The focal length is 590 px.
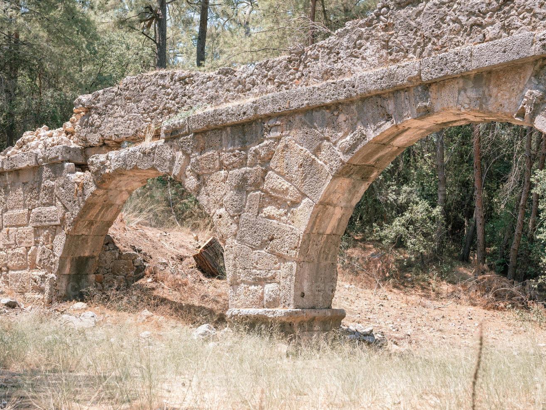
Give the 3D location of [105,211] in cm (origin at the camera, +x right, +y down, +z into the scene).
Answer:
(-250, 10, 880)

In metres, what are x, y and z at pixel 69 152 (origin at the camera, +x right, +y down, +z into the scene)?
(-2.96, -0.77, 8.54)

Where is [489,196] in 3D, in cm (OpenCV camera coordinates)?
(475, -20, 1300)

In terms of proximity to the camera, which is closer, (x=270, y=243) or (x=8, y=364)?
(x=8, y=364)

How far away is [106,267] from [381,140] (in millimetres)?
5853

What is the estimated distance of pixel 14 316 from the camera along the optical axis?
25.8 ft

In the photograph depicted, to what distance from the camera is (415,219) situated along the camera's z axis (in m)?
11.6

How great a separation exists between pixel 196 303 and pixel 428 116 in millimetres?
5361

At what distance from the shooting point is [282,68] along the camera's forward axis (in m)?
6.41

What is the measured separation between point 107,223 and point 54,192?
913 millimetres

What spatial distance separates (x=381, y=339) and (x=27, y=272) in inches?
213

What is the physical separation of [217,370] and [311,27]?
9208mm

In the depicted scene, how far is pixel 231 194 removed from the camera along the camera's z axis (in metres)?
6.54

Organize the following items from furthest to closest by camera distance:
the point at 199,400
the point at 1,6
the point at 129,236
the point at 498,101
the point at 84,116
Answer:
the point at 1,6 > the point at 129,236 > the point at 84,116 > the point at 498,101 > the point at 199,400

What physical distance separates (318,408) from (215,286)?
660 centimetres

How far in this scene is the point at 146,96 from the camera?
7875 millimetres

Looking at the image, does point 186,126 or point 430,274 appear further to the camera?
point 430,274

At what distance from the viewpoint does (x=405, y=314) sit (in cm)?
992

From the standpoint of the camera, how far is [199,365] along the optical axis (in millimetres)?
4973

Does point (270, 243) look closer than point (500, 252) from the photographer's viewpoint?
Yes

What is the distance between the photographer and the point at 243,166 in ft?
21.3

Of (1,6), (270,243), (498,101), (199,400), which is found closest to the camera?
(199,400)

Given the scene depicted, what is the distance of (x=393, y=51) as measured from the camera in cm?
553
